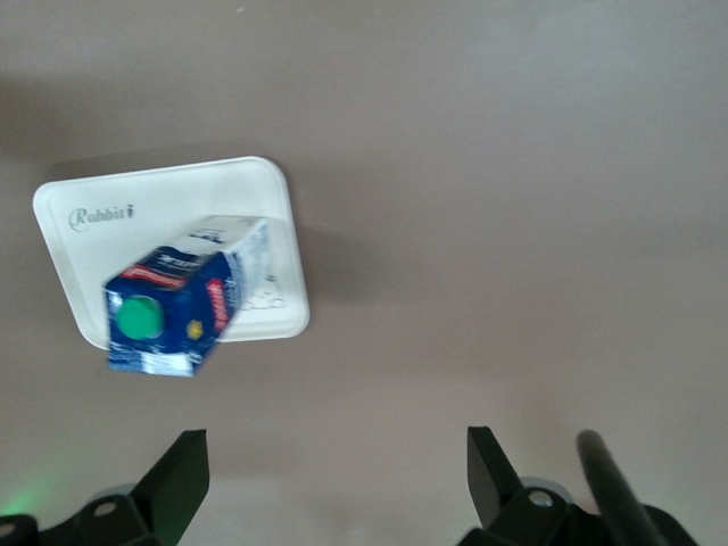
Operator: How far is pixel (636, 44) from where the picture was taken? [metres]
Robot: 0.411
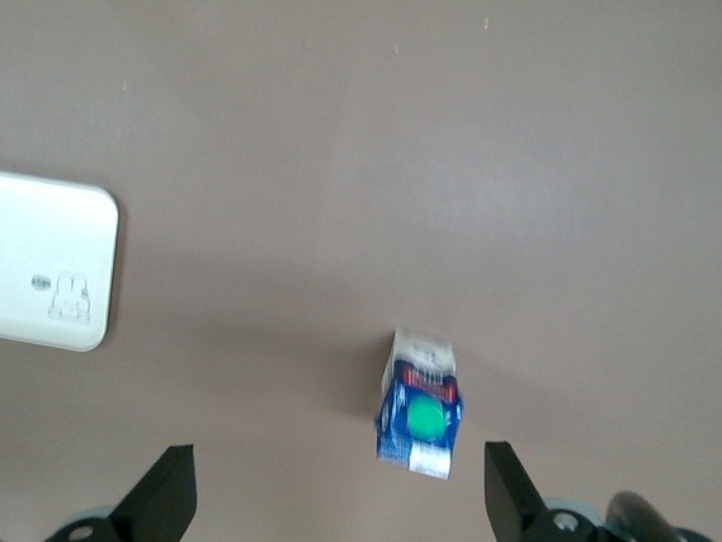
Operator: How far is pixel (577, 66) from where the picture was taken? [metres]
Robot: 0.595
